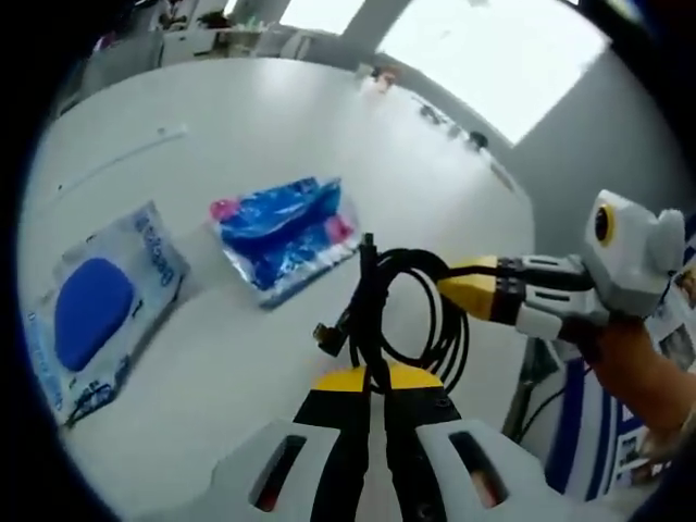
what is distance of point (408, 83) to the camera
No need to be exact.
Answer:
170 centimeters
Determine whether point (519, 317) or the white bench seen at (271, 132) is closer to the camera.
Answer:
point (519, 317)
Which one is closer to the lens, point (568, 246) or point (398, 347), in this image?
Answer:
point (398, 347)
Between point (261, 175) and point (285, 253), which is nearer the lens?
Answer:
point (285, 253)
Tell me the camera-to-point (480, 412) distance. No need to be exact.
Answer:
21 centimeters
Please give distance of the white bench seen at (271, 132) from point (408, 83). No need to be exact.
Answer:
220 centimeters
